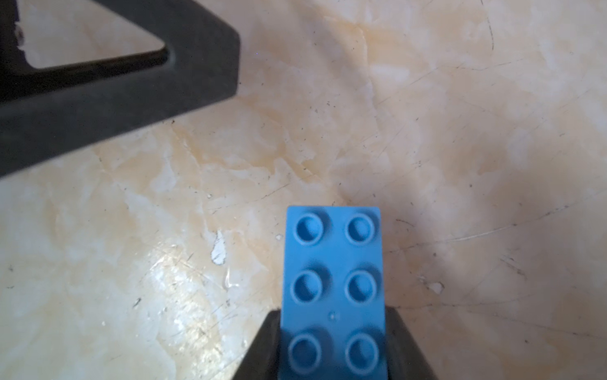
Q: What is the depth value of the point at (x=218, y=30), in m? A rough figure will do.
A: 0.06
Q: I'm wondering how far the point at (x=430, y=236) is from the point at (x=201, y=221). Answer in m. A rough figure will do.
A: 0.13
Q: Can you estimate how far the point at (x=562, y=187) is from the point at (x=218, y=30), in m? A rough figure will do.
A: 0.19
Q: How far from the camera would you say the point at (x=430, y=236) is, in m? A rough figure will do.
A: 0.15
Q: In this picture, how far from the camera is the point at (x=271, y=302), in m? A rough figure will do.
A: 0.15
